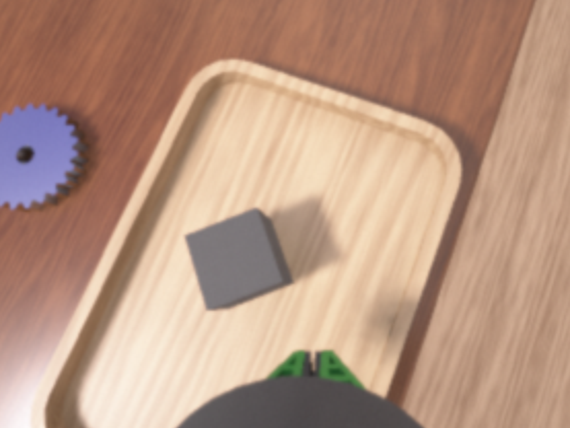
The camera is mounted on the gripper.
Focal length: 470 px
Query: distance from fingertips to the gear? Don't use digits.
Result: one hundred eighty-nine millimetres
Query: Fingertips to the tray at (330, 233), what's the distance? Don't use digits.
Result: seventy-nine millimetres
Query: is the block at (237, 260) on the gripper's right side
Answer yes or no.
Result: no
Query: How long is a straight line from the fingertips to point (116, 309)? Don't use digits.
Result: one hundred seventeen millimetres
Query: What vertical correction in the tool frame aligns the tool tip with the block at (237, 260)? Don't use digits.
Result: twenty-three millimetres up
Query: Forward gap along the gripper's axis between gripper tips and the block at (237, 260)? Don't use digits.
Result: forty-two millimetres
